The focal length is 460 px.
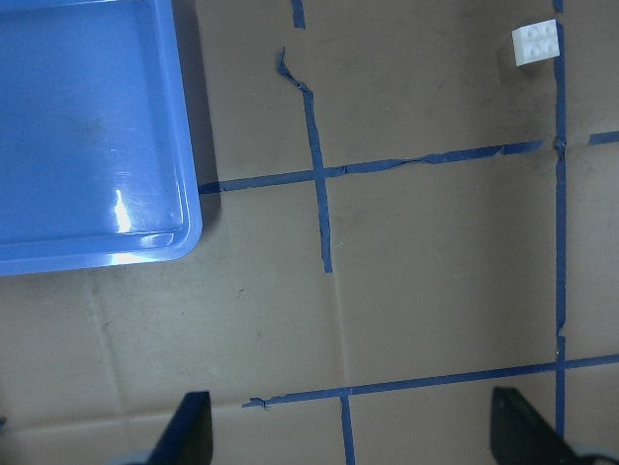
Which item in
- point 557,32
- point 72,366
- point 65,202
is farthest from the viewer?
point 72,366

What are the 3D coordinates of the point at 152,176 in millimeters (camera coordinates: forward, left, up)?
(452, 153, 55)

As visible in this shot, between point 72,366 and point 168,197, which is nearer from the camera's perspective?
point 168,197

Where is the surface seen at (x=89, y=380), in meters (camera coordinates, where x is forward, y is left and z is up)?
(0.502, 0.239, -0.161)

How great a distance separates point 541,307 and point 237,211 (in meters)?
0.33

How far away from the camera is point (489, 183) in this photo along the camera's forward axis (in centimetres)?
45.2

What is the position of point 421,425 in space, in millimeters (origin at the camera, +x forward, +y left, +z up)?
(512, -125, -216)

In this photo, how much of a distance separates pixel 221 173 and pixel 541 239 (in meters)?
0.33

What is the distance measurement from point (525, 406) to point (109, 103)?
0.43 meters

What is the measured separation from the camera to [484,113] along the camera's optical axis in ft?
1.44

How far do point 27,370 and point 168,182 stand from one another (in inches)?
10.41

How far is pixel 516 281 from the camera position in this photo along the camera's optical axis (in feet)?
1.56

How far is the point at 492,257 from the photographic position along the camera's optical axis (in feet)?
1.54

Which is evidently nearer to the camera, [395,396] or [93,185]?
[93,185]

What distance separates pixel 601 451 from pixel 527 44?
0.46m

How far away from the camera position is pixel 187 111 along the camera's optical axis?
437 millimetres

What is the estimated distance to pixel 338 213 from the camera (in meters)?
0.46

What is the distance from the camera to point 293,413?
0.51 m

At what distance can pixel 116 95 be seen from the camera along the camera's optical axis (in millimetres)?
435

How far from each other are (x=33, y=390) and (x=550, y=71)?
0.63m

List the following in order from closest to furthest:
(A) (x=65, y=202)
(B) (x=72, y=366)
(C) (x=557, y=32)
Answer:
(C) (x=557, y=32)
(A) (x=65, y=202)
(B) (x=72, y=366)

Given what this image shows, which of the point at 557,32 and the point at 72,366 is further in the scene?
the point at 72,366

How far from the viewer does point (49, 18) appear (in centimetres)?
42.0
